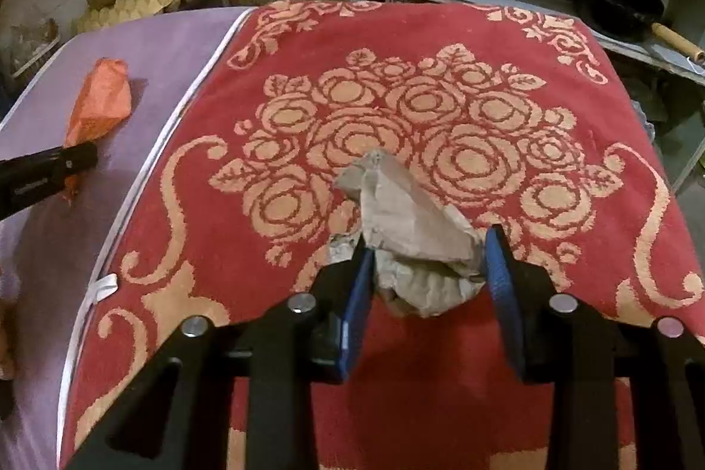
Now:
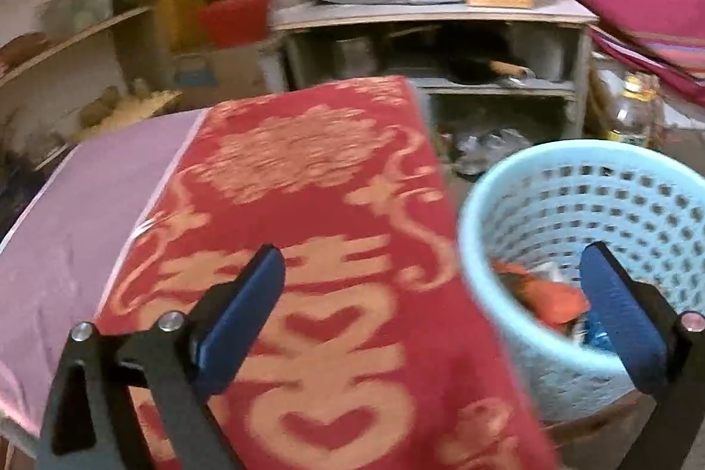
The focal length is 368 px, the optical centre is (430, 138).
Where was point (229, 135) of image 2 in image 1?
[280, 76]
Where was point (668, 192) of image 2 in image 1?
out of view
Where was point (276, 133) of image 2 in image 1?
[376, 93]
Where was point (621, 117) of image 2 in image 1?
out of view
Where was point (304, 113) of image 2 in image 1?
[429, 57]
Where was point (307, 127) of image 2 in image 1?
[441, 96]
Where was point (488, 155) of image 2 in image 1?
hidden
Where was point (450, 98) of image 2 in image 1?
hidden
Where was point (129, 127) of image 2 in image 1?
[128, 26]
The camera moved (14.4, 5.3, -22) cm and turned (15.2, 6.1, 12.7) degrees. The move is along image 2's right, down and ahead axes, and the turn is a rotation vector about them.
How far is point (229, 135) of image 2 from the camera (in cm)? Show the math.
In image 1: (280, 76)
Lens distortion: too large to triangulate
Depth ≈ 46.4 cm
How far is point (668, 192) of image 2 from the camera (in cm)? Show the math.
In image 1: out of view, so can't triangulate
Depth ≈ 31.7 cm
